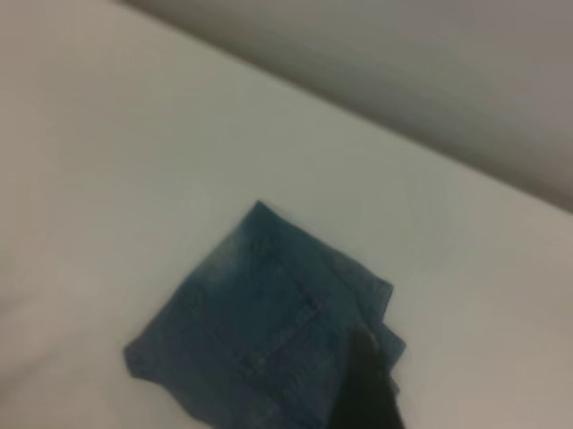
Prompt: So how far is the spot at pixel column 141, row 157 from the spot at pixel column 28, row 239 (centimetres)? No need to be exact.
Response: 17

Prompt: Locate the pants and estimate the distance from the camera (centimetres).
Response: column 260, row 340, 62 cm

